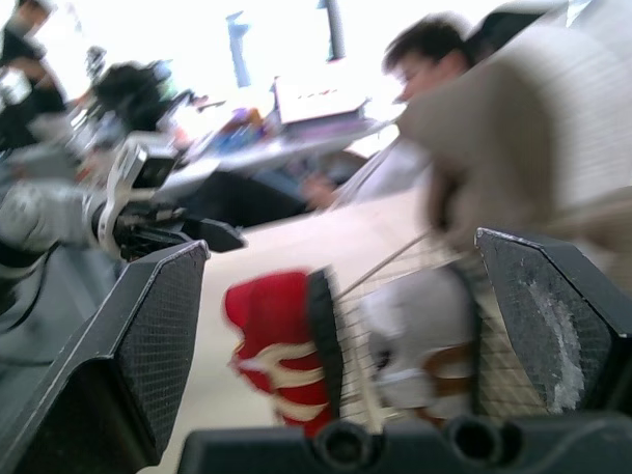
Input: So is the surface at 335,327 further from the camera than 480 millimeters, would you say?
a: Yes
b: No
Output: b
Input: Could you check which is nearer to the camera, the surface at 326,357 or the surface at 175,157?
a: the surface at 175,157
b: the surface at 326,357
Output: b
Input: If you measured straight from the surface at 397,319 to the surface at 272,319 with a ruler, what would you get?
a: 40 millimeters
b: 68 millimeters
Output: b
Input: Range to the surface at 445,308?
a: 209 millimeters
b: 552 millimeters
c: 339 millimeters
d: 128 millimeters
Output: a
